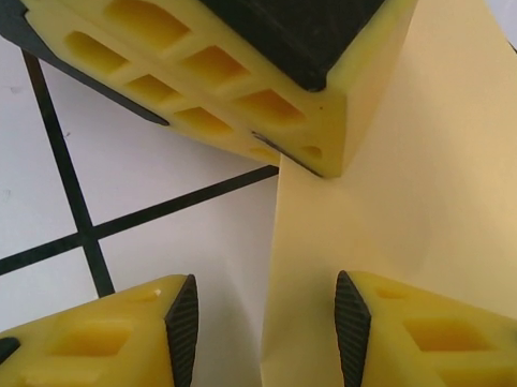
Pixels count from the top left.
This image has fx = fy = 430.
[INFO] side offset from the gripper to the yellow paper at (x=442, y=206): Right by 59 mm
[INFO] TCP to the yellow paper along tool axis: 49 mm
